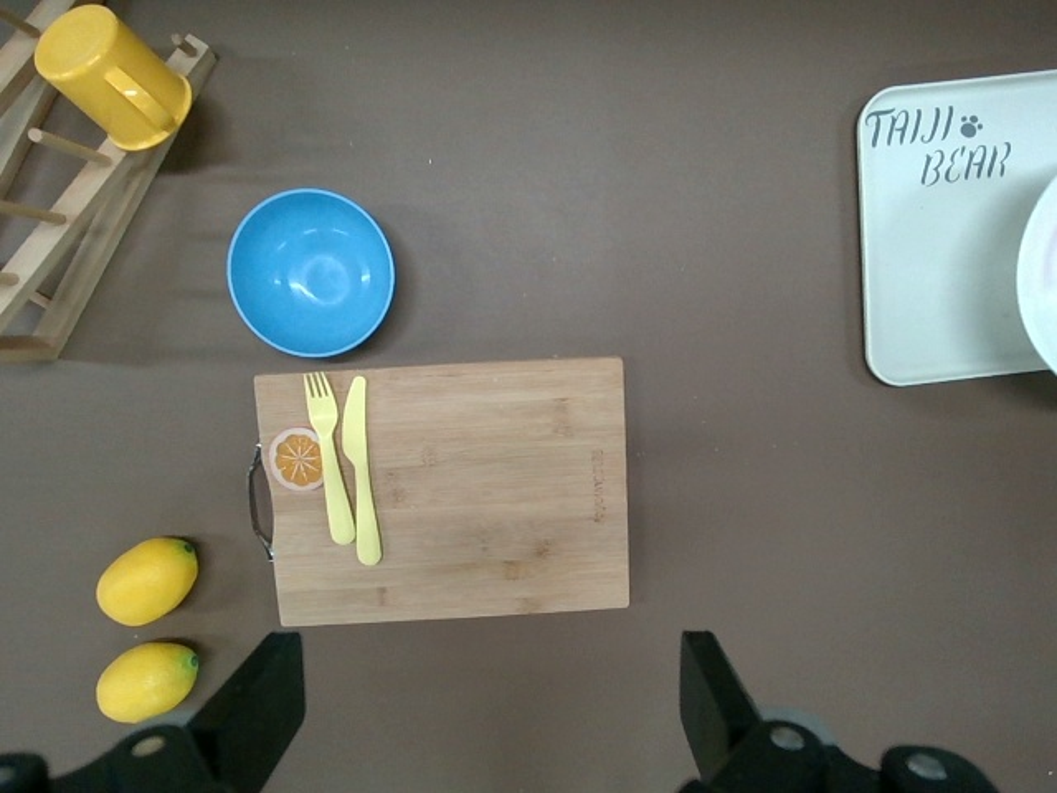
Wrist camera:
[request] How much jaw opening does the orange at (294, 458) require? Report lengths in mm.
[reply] 46 mm.
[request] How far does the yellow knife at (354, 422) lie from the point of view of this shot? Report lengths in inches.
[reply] 22.4 in.
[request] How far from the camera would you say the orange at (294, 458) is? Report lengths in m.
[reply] 0.572 m.
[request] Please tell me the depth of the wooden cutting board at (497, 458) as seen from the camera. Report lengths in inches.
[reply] 22.9 in.
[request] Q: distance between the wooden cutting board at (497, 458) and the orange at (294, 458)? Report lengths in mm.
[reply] 182 mm.
